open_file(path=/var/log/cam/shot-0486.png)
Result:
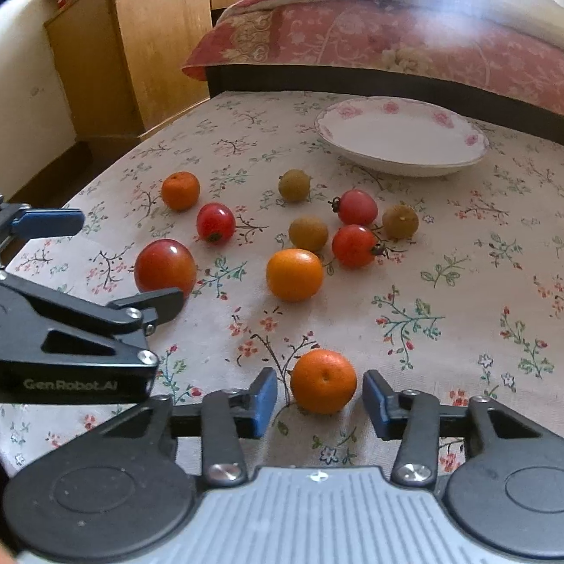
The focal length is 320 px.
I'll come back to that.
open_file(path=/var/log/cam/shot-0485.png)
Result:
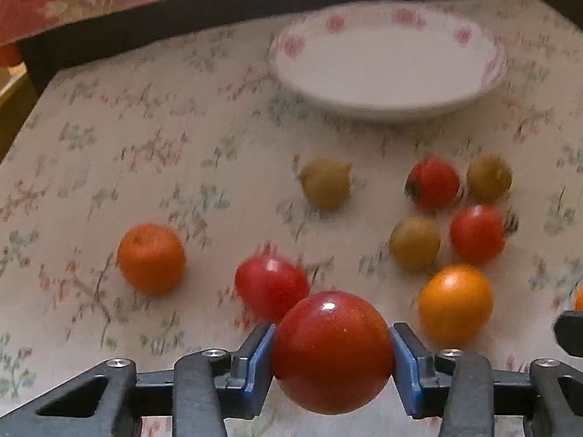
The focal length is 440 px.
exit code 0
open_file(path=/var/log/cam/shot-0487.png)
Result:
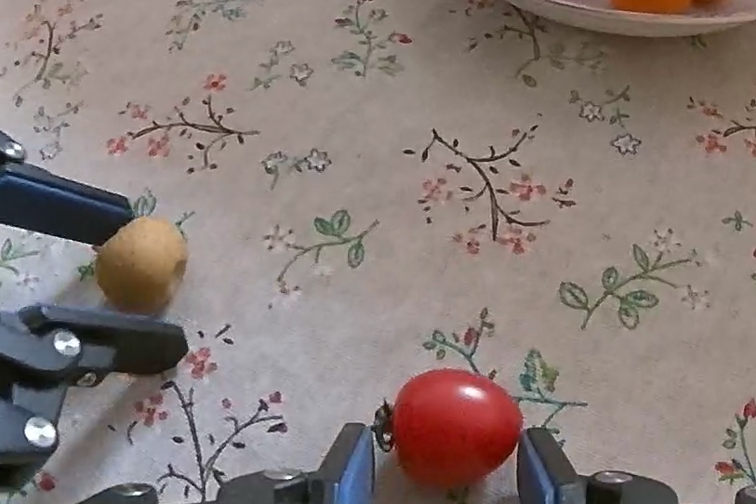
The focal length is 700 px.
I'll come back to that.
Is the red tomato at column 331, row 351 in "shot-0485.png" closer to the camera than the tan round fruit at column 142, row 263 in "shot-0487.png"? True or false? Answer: True.
